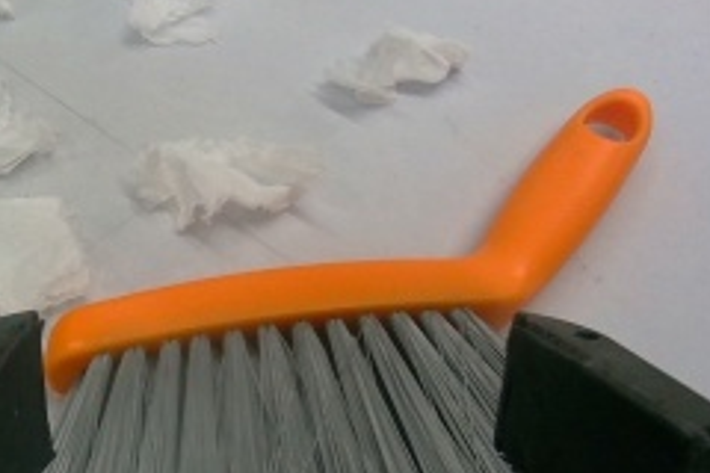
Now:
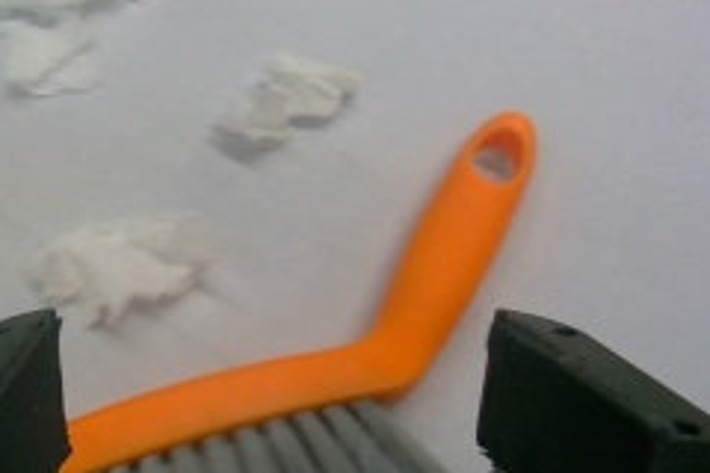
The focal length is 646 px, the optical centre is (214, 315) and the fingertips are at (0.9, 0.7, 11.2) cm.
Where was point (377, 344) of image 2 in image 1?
[482, 263]
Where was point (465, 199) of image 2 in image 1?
[579, 150]
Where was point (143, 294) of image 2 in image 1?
[240, 200]
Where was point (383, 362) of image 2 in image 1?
[487, 279]
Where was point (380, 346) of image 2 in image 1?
[485, 266]
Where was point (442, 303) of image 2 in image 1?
[553, 235]
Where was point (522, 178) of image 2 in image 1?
[638, 141]
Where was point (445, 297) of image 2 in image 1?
[556, 230]
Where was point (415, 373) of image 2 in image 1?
[521, 293]
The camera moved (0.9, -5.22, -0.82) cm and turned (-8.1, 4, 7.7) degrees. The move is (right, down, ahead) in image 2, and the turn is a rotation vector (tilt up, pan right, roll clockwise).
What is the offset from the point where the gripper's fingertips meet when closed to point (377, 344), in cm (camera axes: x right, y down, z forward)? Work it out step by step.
Same point in image 1: (482, 263)
Lens distortion: small
Corrected for the turn = (482, 263) rotated by (8.1, -4, -7.7) degrees = (421, 139)
Shift in y = 139 - 344 = -205 px
Pixels from centre = 139 - 315 = -176 px
Depth = (focal length × move down - pixels from centre × move ahead) / shift = (646 × (-5.22) - (-176) × (-0.82)) / (-205) = (-3372.12 - 144.32) / (-205) = -3516.44 / (-205) = 17.2 cm
Right of the camera = (x - centre x) × depth / focal length = (377 - 214) × 17.2 / 646 = 4.3 cm
Down from the camera = (y - centre y) × depth / focal length = (344 - 315) × 17.2 / 646 = 0.8 cm
Offset = (right, down, depth) - fingertips = (4.3, 0.8, 17.2) - (0.9, 0.7, 11.2) = (3.4, 0.1, 6.0) cm
Is that point where the fingertips would close? no
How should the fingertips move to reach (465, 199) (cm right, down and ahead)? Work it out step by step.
Same point in image 1: (579, 150)
Lens distortion: small
Corrected for the turn = (579, 150) rotated by (8.1, -4, -7.7) degrees = (507, 10)
Shift in y = 10 - 199 = -189 px
Pixels from centre = 10 - 315 = -305 px
Depth = (focal length × move down - pixels from centre × move ahead) / shift = (646 × (-5.22) - (-305) × (-0.82)) / (-189) = (-3372.12 - 250.1) / (-189) = -3622.22 / (-189) = 19.2 cm
Right of the camera = (x - centre x) × depth / focal length = (465 - 214) × 19.2 / 646 = 7.5 cm
Down from the camera = (y - centre y) × depth / focal length = (199 - 315) × 19.2 / 646 = -3.4 cm
Offset = (right, down, depth) - fingertips = (7.5, -3.4, 19.2) - (0.9, 0.7, 11.2) = (6.6, -4.1, 8.0) cm
Is that point where the fingertips would close? no
